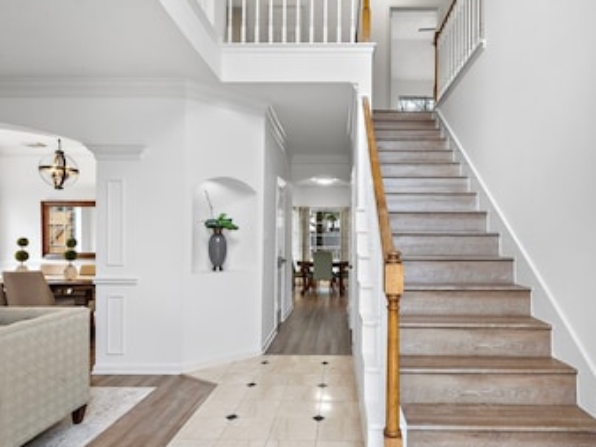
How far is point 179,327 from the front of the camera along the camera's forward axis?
4260mm

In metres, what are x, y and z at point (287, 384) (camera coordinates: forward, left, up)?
(3.82, 0.07, -1.38)

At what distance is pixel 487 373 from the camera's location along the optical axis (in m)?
2.23

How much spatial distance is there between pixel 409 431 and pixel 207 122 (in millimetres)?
3421

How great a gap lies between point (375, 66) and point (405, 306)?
17.2 ft

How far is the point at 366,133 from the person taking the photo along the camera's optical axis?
2.97m

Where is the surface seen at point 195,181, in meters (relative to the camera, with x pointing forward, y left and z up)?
(4.41, 0.94, 0.39)

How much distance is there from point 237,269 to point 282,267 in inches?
68.8

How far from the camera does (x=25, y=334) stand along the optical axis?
2654 mm

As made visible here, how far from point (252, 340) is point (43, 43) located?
3103 mm

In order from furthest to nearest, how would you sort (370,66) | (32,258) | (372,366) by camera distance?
(32,258) > (370,66) > (372,366)

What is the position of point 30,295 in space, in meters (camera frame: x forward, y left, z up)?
(5.25, 2.92, -0.82)

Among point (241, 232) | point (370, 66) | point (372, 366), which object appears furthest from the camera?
point (241, 232)

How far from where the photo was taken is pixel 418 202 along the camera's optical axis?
12.6 feet

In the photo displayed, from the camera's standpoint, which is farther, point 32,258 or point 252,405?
point 32,258

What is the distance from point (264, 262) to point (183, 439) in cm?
228

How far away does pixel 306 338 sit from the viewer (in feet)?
18.1

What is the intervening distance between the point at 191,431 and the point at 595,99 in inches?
119

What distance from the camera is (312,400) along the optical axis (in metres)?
3.45

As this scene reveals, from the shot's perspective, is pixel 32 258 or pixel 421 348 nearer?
pixel 421 348

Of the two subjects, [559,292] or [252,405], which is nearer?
[559,292]

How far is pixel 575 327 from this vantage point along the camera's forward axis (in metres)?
2.23

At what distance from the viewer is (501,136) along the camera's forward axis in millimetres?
3290
